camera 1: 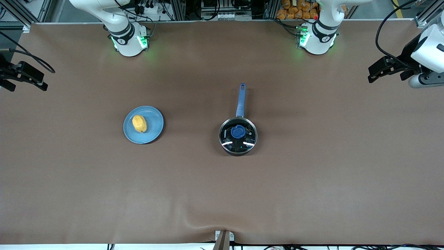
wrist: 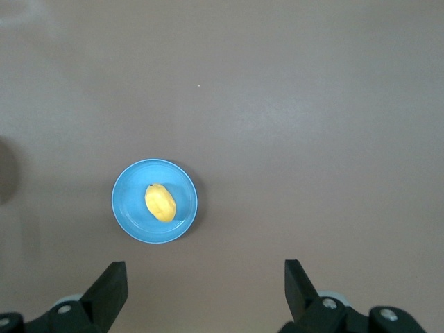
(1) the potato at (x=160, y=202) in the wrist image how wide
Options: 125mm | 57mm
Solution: 57mm
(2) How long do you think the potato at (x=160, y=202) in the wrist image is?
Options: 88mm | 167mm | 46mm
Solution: 88mm
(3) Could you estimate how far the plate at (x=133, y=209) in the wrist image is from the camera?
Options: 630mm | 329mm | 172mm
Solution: 630mm
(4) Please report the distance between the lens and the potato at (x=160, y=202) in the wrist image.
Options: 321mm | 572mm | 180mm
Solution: 572mm
